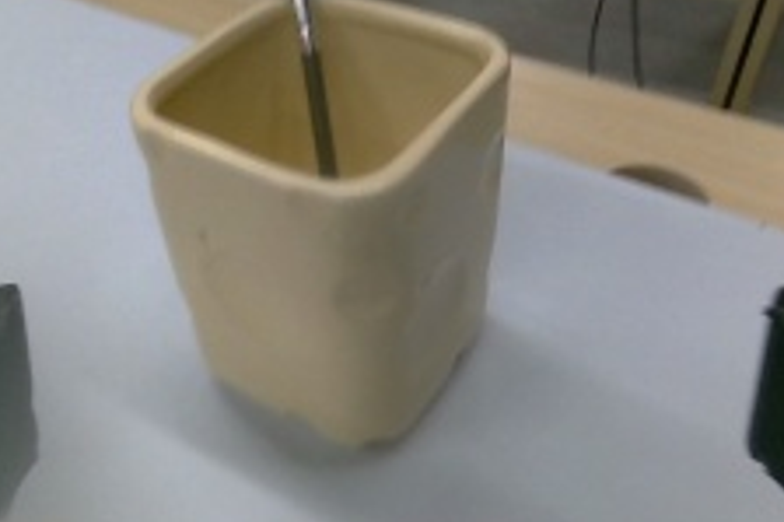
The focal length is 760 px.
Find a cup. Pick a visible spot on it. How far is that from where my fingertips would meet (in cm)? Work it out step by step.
Where the fingertips would meet: pixel (380, 305), depth ≈ 11.2 cm
Cup: pixel (330, 268), depth ≈ 17.9 cm
Ahead = object depth - fingertip depth = 17.9 - 11.2 = 6.7 cm
Right of the fingertips ≈ -0.6 cm
Down from the fingertips ≈ -0.5 cm
Total distance = √(ahead² + right² + down²) = √(6.7² + (-0.6)² + (-0.5)²) = 6.7 cm
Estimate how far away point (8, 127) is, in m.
0.393
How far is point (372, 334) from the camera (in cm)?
19.7
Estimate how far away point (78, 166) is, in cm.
36.4
